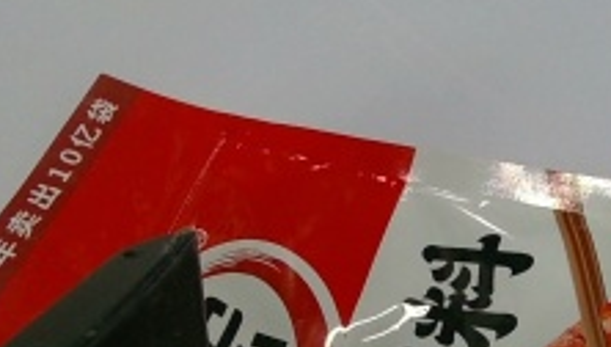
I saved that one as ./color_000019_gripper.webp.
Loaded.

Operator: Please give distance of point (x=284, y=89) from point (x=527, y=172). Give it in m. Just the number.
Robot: 0.08
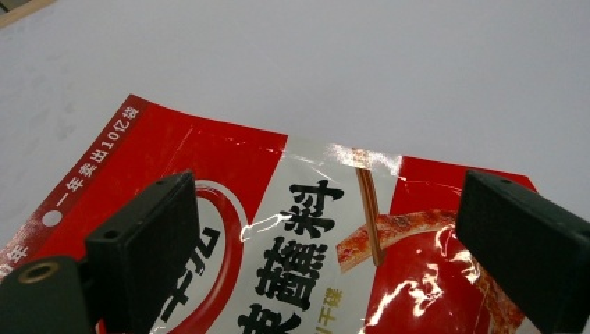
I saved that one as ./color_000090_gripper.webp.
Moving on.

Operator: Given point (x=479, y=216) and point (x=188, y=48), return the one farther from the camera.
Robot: point (x=188, y=48)
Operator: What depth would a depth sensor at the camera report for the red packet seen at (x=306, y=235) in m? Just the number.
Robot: 0.13
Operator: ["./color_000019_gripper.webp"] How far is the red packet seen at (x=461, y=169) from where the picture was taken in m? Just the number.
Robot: 0.15
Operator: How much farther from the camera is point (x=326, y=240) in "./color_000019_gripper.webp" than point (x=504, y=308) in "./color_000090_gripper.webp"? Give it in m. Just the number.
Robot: 0.05
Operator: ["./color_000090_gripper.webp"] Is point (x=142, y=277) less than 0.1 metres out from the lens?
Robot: Yes.
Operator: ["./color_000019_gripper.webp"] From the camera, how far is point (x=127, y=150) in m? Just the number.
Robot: 0.18
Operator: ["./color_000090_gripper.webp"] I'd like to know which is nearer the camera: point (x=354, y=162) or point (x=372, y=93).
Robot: point (x=354, y=162)
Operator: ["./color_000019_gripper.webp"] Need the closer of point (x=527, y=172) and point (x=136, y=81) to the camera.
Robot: point (x=527, y=172)
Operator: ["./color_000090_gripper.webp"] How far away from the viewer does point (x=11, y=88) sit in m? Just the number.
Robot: 0.23
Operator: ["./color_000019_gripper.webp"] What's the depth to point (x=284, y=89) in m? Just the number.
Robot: 0.19
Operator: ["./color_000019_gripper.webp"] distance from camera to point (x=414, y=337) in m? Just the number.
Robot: 0.13
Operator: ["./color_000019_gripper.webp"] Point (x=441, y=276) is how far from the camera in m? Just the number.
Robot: 0.13
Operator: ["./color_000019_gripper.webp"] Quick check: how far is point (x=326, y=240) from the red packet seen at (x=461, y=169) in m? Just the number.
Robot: 0.04
